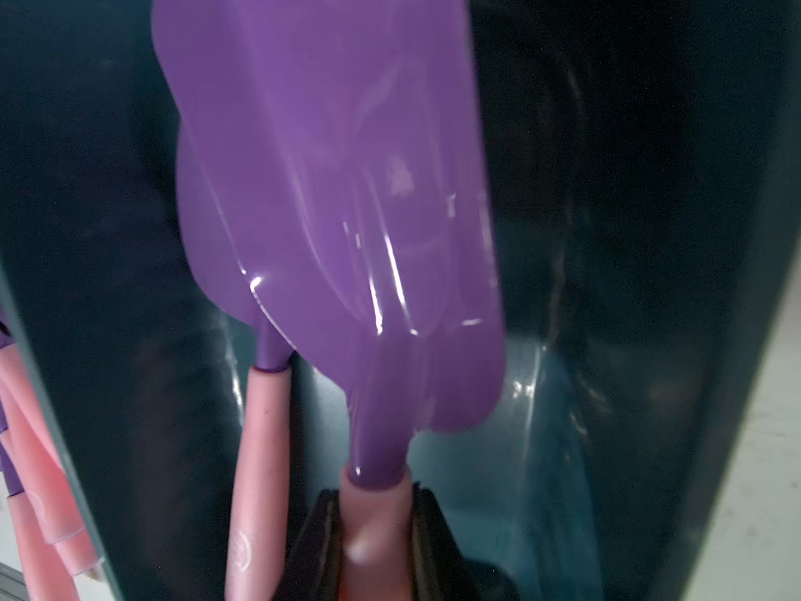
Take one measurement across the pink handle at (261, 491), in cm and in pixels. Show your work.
True size ≈ 2.1 cm
Edge pixels: (233, 489), (288, 494)
Size in the image = √((288 − 233)² + (494 − 489)²) = 55 px
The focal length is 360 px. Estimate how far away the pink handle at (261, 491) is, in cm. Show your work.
Distance from the camera = focal length × true size ÷ size in the image = 360 × 2.1 ÷ 55 = 13.7 cm
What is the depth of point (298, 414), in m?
0.156
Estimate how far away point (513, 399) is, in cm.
12.7
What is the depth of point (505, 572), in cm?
15.0
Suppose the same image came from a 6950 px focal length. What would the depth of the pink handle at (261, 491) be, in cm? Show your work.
Distance from the camera = focal length × true size ÷ size in the image = 6950 × 2.1 ÷ 55 = 265.4 cm
